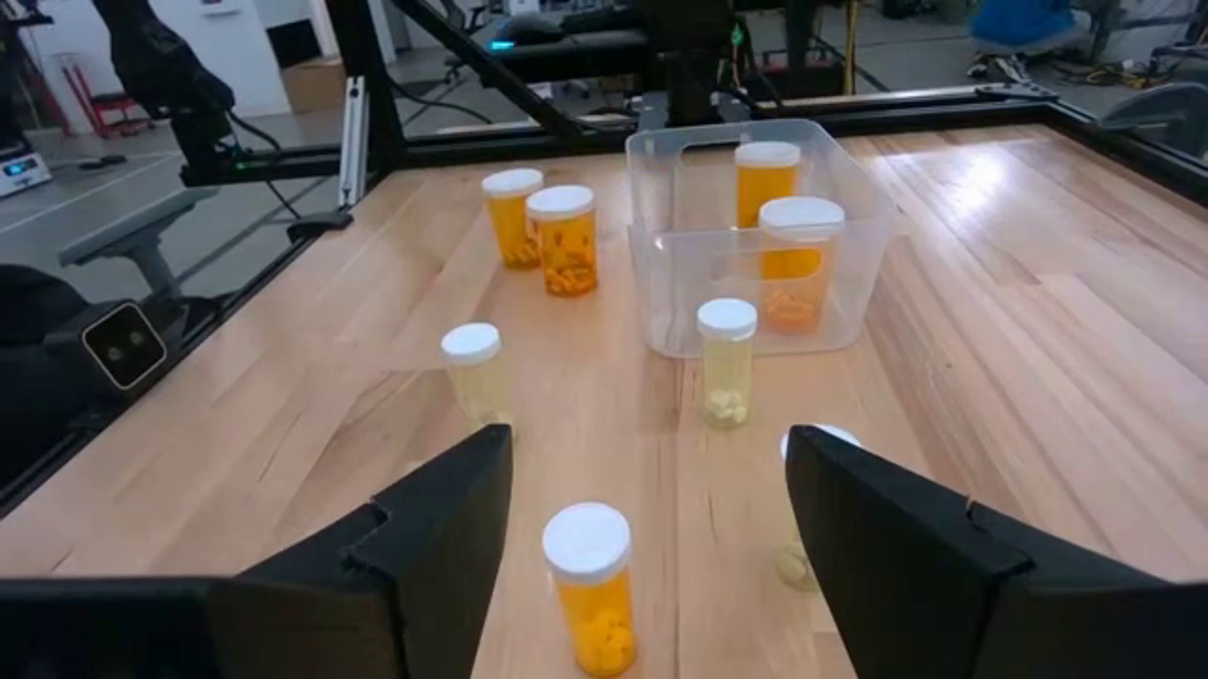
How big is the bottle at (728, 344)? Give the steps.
True size ≈ 6.1 cm
Endpoints: (728, 298), (728, 427)
Size in the image = 427 - 298 = 129 px
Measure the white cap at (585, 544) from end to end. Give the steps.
True size ≈ 2.3 cm
Endpoints: (547, 554), (629, 533)
Size in the image = √((629 - 547)² + (554 - 533)²) = 85 px
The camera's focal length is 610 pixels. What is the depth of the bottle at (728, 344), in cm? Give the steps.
Distance from the camera = focal length × true size / size in the image = 610 × 6.1 / 129 = 28.8 cm
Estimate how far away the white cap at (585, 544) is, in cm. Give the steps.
Distance from the camera = focal length × true size / size in the image = 610 × 2.3 / 85 = 16.5 cm
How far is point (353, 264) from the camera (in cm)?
48.6
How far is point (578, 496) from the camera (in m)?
0.26
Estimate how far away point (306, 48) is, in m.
4.13
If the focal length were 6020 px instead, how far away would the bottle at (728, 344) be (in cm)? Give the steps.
Distance from the camera = focal length × true size / size in the image = 6020 × 6.1 / 129 = 284.7 cm
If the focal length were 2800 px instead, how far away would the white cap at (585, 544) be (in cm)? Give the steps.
Distance from the camera = focal length × true size / size in the image = 2800 × 2.3 / 85 = 75.8 cm
